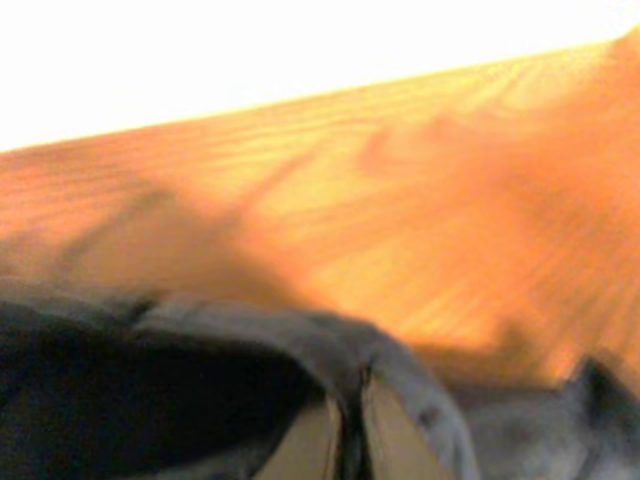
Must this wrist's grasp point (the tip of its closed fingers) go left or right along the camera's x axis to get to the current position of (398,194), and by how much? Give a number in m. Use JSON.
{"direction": "right", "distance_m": 0.061}

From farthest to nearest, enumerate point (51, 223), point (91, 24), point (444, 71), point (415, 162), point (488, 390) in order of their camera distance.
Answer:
point (444, 71) → point (415, 162) → point (488, 390) → point (51, 223) → point (91, 24)

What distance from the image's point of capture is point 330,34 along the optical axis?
34.3cm

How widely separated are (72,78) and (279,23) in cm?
14.0

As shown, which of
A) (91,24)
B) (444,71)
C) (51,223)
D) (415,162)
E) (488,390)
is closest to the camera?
(91,24)

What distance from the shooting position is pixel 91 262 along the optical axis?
0.278m

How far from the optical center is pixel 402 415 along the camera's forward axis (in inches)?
2.74

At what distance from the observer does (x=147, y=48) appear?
0.930ft

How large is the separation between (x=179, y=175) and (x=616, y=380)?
0.380 meters

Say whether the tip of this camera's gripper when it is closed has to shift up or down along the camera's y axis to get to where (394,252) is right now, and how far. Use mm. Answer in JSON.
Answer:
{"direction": "up", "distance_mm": 24}

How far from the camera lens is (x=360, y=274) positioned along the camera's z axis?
12.64 inches

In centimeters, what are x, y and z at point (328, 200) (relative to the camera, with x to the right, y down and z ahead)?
(0.8, -3.1, 34.5)

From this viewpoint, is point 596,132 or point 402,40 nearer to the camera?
point 402,40

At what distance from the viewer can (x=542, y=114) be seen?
477mm

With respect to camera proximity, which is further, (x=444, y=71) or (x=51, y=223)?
(x=444, y=71)

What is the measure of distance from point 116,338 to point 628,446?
14.63 inches

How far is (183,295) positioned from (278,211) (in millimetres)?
92

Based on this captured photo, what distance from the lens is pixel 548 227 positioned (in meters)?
0.394

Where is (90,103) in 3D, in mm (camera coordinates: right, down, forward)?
(-153, -91, 300)

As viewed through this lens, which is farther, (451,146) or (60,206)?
(451,146)

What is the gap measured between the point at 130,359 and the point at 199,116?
0.192m

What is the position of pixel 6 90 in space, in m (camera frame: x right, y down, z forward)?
(-0.183, -0.088, 0.266)

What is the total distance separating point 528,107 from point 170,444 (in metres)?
0.476

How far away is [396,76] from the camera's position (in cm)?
43.6

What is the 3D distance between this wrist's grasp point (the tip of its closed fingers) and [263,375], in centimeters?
18.7

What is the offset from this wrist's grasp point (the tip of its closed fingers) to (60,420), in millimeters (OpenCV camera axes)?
(-144, 62, 144)

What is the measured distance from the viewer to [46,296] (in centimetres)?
26.3
